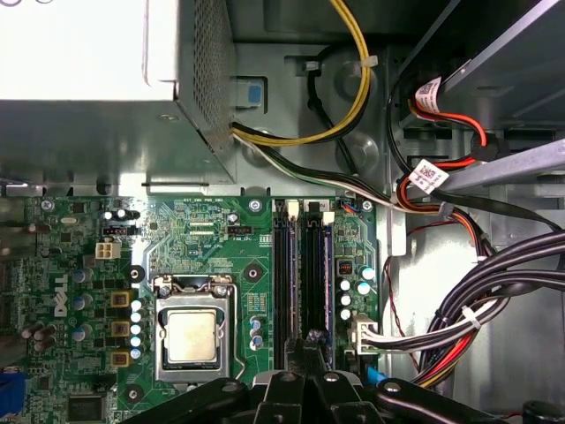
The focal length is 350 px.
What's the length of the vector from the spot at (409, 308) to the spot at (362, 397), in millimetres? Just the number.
156

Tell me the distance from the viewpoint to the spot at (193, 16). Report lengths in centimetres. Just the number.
10.5

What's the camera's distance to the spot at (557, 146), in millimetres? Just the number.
100

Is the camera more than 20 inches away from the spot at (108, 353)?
no

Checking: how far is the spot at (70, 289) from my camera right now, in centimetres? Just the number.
22.0

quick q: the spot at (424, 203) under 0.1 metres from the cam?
no

